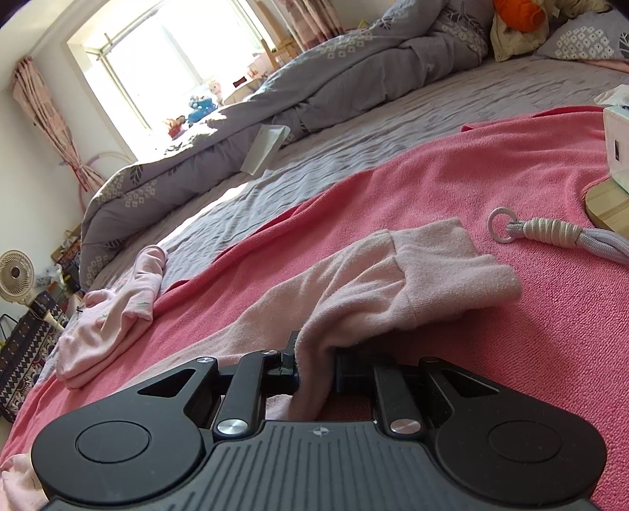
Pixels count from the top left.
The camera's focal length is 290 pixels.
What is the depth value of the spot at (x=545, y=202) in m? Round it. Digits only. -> 0.16
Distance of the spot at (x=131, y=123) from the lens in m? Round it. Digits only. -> 2.11
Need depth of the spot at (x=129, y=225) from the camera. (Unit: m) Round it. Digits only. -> 0.83
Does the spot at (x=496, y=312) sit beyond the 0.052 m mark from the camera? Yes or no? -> Yes.
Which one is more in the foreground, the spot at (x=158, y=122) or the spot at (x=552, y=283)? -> spot at (x=552, y=283)
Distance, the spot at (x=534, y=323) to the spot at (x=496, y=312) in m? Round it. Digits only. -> 0.02
